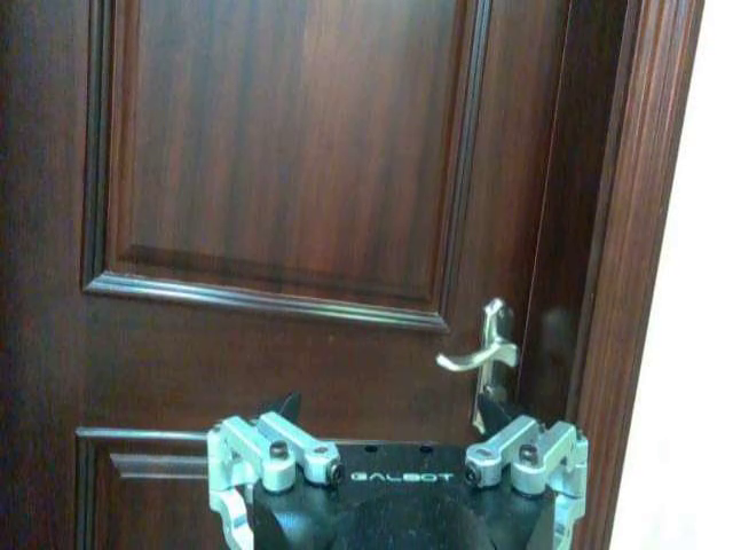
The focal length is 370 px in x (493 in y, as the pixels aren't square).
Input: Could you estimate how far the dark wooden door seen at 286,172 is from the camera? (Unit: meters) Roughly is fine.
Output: About 0.45 meters from the camera.
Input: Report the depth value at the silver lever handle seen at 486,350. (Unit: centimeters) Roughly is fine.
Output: About 48 centimeters from the camera.
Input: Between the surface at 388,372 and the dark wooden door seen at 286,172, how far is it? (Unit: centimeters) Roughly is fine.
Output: Somewhere around 24 centimeters.
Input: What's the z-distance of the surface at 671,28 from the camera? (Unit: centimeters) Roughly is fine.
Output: Somewhere near 41 centimeters.
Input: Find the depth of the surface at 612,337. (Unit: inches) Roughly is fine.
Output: Roughly 17 inches.
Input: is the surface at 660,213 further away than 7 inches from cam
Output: yep
